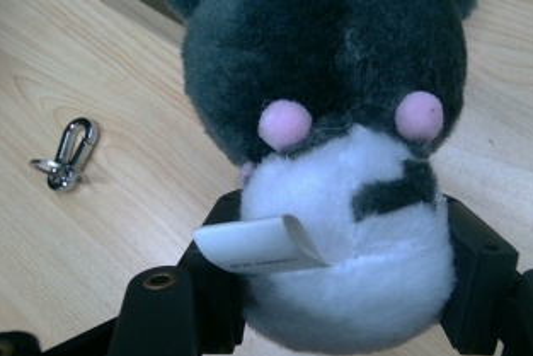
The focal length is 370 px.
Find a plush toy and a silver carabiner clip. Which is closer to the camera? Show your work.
Plush toy: pixel (326, 79), depth ≈ 7.1 cm
Silver carabiner clip: pixel (62, 169), depth ≈ 22.0 cm
Comparison: 7.1 < 22.0
Closer to the camera: plush toy
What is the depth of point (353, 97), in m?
0.07
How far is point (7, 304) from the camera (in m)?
0.22
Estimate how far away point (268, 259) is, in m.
0.07
